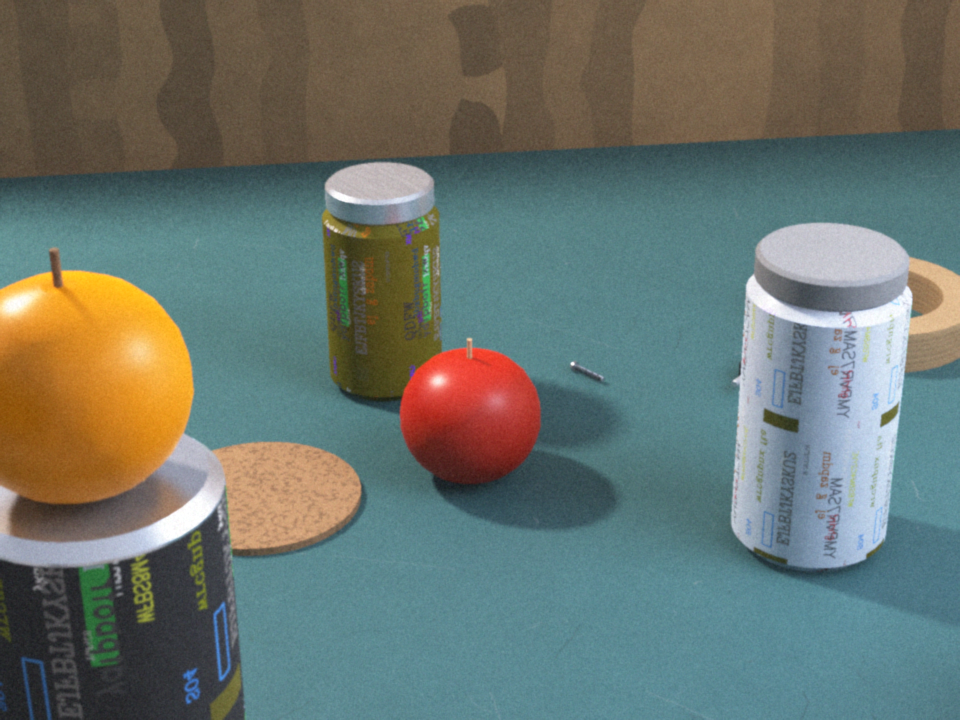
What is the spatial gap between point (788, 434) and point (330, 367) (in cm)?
29.7

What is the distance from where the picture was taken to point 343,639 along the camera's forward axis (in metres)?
0.794

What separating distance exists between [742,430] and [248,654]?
246 millimetres

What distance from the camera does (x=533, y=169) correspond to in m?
1.300

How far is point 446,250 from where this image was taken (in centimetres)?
117.2

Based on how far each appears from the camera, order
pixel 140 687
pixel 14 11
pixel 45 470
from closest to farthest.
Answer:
pixel 45 470, pixel 140 687, pixel 14 11

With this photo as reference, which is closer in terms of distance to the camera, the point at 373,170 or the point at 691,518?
the point at 691,518

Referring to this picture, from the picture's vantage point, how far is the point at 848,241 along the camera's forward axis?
31.73 inches

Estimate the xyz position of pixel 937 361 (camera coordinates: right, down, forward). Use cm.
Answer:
(25.9, 0.1, 101.8)

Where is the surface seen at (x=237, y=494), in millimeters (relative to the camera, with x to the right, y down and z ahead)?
(-121, 67, 896)

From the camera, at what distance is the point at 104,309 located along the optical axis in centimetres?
45.7

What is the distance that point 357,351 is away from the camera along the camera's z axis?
0.972m

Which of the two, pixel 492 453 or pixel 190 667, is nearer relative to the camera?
pixel 190 667

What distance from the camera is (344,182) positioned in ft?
3.134

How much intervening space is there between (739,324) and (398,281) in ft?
0.762

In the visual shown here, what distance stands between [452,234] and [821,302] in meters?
0.457

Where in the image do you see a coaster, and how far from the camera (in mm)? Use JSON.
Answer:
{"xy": [285, 496], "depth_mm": 894}

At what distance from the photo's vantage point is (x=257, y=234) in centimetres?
119.8
